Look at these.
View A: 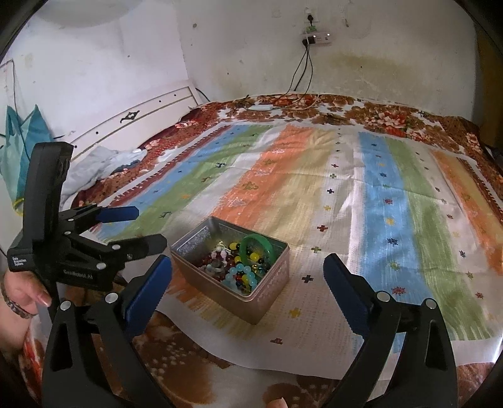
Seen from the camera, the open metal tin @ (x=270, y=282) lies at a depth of twenty-one centimetres.
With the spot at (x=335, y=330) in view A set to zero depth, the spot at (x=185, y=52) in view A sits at ninety-two centimetres.
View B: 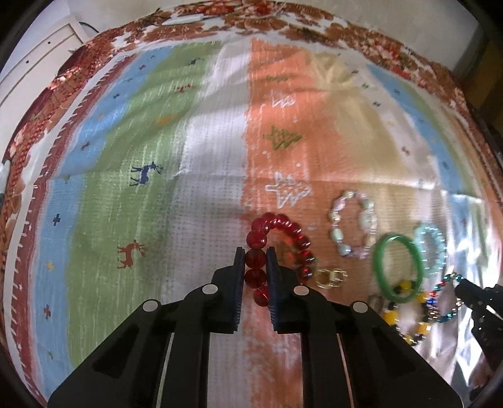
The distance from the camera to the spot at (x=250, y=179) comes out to eighteen centimetres.
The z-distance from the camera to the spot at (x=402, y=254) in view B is sixteen centimetres.
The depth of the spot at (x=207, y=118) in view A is one hundred nine centimetres.
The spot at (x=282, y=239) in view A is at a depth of thirty-three centimetres.
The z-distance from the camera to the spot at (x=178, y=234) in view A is thirty-seven centimetres.
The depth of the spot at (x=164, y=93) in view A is one hundred seven centimetres.
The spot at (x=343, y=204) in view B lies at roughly seventeen centimetres from the camera.
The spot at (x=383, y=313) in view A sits five centimetres from the camera.
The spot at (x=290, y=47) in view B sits thirty-two centimetres from the camera.
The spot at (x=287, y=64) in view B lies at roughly twenty-eight centimetres from the camera.
